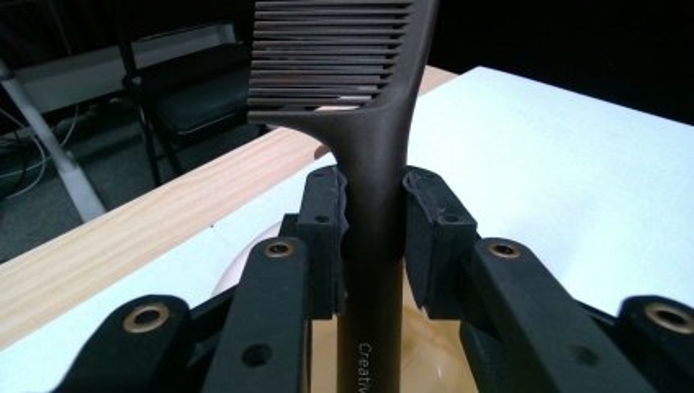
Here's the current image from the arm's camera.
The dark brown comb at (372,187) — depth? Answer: Estimated at 3.9 in.
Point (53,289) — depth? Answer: Estimated at 9.6 in.
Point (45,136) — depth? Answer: Estimated at 48.9 in.
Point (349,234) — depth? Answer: Estimated at 4.0 in.
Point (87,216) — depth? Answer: Estimated at 45.8 in.
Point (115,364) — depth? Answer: Estimated at 2.0 in.
